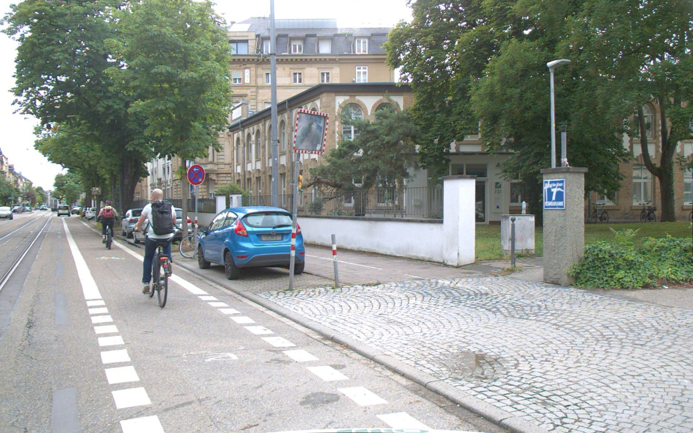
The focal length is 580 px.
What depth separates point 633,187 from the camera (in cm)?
3437

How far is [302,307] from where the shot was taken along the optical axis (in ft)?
29.1

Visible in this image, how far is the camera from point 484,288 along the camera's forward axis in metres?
9.76

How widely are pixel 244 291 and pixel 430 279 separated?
3.53m

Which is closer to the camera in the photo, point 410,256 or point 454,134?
point 410,256

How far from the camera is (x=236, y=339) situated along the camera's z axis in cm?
674

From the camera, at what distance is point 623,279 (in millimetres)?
9589

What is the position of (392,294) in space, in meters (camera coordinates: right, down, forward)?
(0.66, 1.28, 9.62)

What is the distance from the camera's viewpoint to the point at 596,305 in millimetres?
8273

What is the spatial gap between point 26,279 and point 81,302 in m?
4.02

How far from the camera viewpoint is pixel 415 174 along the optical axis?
2615 centimetres

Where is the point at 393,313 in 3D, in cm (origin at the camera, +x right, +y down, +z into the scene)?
(60, 139, 849)

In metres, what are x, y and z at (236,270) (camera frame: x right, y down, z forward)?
(-2.40, 1.12, 12.06)

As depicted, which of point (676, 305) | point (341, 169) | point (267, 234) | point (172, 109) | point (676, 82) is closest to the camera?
point (676, 305)

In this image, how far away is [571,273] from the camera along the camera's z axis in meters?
10.1

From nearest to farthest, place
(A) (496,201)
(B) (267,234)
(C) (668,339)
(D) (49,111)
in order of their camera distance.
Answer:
(C) (668,339) → (B) (267,234) → (A) (496,201) → (D) (49,111)

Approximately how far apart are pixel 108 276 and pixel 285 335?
7135 millimetres

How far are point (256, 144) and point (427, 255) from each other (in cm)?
3397

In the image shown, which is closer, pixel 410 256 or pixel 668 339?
pixel 668 339

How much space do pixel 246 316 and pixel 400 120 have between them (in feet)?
66.3

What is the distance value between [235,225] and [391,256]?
473 cm

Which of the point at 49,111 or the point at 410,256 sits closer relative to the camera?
the point at 410,256

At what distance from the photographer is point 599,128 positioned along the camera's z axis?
701 inches
